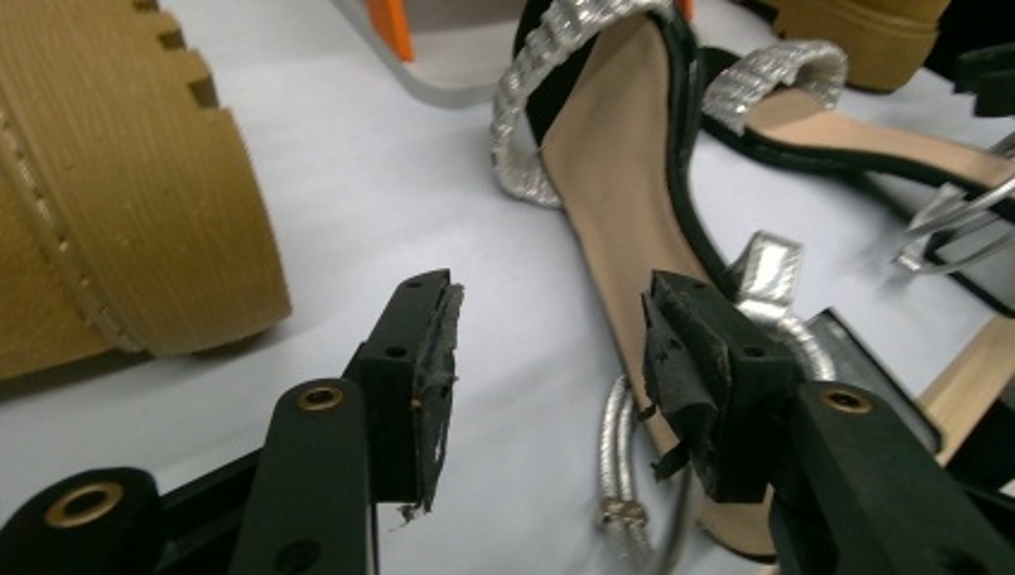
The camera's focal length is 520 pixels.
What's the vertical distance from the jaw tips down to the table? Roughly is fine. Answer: 8 centimeters
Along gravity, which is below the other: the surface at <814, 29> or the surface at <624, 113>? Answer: the surface at <814, 29>
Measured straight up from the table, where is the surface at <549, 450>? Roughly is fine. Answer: 0 centimeters
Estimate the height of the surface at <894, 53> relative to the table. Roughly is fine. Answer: 3 centimeters
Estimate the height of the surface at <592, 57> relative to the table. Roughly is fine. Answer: 6 centimeters
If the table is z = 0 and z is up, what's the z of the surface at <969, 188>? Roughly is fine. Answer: 4 centimeters
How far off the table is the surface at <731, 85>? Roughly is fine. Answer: 3 centimeters
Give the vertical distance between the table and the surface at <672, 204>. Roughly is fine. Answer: 5 centimeters
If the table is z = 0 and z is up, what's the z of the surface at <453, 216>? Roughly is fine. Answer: 0 centimeters
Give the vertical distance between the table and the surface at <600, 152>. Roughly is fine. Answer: 4 centimeters
